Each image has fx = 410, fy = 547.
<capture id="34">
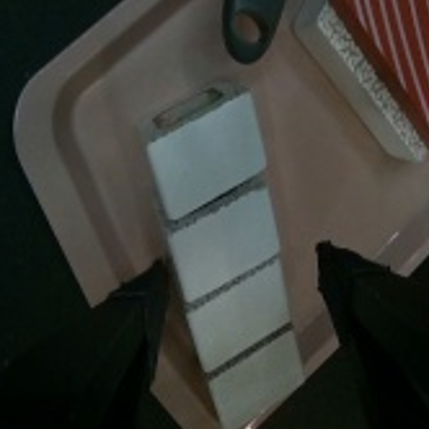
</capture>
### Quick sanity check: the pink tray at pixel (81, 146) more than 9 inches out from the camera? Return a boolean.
false

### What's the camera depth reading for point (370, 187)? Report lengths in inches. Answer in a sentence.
The z-distance from the camera to point (370, 187) is 7.3 inches.

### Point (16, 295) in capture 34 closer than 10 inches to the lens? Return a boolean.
true

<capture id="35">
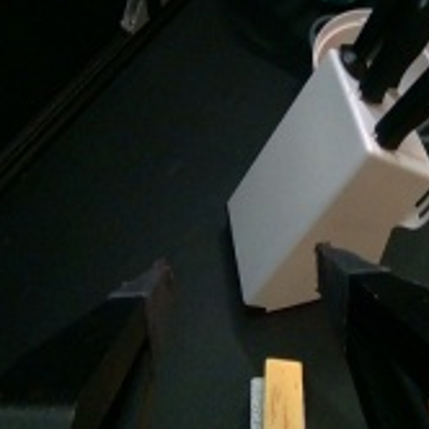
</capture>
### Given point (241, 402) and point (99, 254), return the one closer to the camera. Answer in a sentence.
From the camera's viewpoint, the closer of point (241, 402) and point (99, 254) is point (241, 402).

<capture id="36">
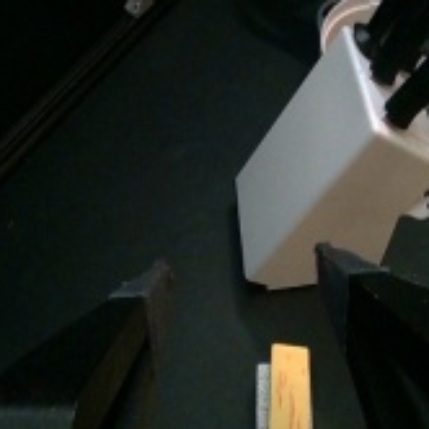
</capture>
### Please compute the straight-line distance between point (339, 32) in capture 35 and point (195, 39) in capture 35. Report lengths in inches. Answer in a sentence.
The distance from point (339, 32) in capture 35 to point (195, 39) in capture 35 is 5.9 inches.

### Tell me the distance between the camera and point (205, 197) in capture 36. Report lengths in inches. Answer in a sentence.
The distance between the lens and point (205, 197) in capture 36 is 12.9 inches.

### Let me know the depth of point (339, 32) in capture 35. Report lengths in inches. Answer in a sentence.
The picture puts point (339, 32) in capture 35 at a depth of 13.7 inches.

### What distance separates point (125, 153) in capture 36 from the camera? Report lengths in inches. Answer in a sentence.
In camera coordinates, point (125, 153) in capture 36 has a depth of 14.0 inches.

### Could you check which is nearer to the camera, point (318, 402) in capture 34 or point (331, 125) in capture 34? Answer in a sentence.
Between point (318, 402) in capture 34 and point (331, 125) in capture 34, the one that comes first in depth is point (331, 125) in capture 34.

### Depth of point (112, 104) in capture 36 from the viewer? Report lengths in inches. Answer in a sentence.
The z-distance from the camera to point (112, 104) in capture 36 is 15.0 inches.

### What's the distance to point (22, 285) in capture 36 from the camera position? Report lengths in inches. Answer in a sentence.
The depth of point (22, 285) in capture 36 is 12.5 inches.

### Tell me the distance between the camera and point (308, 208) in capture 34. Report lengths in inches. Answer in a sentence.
From the lens, point (308, 208) in capture 34 is about 7.1 inches away.

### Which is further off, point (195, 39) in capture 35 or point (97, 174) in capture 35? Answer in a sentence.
Between point (195, 39) in capture 35 and point (97, 174) in capture 35, the object deeper in the scene is point (195, 39) in capture 35.

